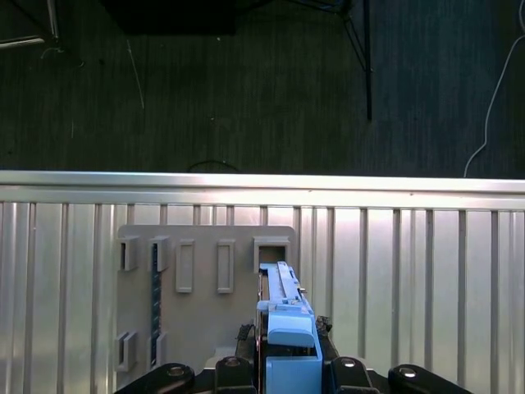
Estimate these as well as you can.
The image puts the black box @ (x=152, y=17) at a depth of 112.0 centimetres.
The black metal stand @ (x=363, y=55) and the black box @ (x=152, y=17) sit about 74.2 centimetres from each other.
